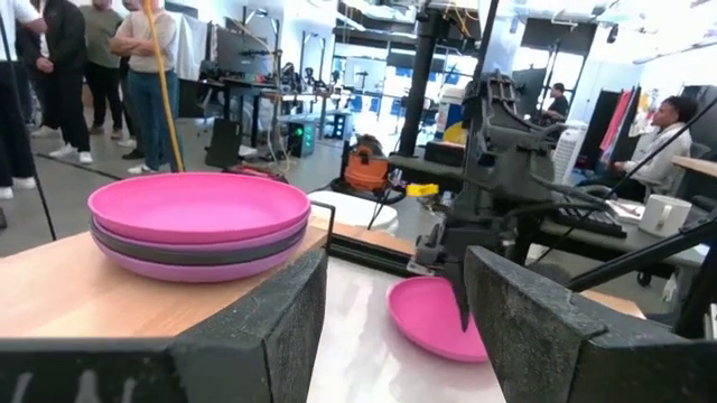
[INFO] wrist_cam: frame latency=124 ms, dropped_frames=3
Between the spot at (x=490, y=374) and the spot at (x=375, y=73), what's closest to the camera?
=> the spot at (x=490, y=374)
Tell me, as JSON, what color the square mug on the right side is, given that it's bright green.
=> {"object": "mug", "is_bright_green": false, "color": "white"}
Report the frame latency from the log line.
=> 124 ms
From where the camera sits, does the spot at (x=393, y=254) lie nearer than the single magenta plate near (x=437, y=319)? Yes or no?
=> no
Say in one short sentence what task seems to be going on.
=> Robot arms seem to be handling or stacking plates.
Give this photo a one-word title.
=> Robotics
